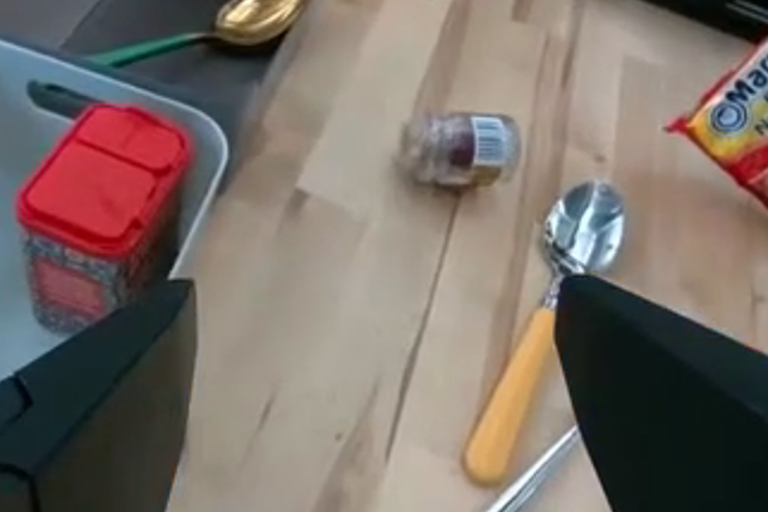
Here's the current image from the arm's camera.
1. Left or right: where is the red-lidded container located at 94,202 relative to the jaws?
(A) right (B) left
(B) left
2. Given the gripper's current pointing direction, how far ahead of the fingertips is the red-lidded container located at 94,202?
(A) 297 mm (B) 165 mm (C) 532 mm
(B) 165 mm
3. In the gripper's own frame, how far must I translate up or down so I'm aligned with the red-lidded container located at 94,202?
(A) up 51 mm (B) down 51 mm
(B) down 51 mm
